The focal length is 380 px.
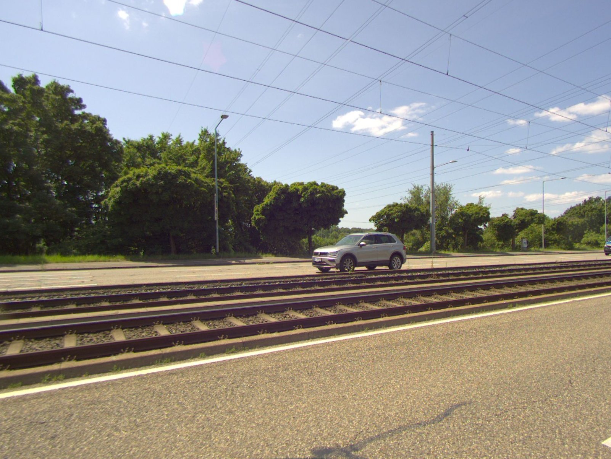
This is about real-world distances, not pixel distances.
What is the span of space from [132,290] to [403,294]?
282 inches

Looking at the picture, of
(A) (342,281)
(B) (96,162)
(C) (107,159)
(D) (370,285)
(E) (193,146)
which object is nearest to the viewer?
(D) (370,285)

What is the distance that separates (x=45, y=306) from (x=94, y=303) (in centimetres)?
97

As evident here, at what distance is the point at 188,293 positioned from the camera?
989cm

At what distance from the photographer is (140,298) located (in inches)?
364

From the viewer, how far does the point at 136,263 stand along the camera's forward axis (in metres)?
19.5

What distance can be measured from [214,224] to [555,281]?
20635 millimetres

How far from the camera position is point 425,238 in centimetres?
4059

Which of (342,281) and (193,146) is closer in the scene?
(342,281)

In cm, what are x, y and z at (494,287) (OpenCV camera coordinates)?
(588, 171, 1172)

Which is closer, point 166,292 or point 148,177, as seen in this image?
point 166,292

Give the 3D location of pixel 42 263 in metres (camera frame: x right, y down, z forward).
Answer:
(-12.29, 1.51, 17.44)

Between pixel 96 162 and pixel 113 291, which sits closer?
pixel 113 291

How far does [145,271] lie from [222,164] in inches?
1041

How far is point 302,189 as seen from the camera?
89.4ft

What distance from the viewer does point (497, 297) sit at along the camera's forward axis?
8175 mm

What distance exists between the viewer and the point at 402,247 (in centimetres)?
1678

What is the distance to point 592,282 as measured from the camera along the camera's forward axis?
12.4 m

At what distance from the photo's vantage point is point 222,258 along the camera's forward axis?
75.8 feet

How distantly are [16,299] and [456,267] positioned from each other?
15960mm

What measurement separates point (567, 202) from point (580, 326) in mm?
73275

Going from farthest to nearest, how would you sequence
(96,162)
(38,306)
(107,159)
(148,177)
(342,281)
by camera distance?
(96,162)
(107,159)
(148,177)
(342,281)
(38,306)

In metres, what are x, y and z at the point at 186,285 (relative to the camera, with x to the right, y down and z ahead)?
(-3.41, 1.53, 10.70)
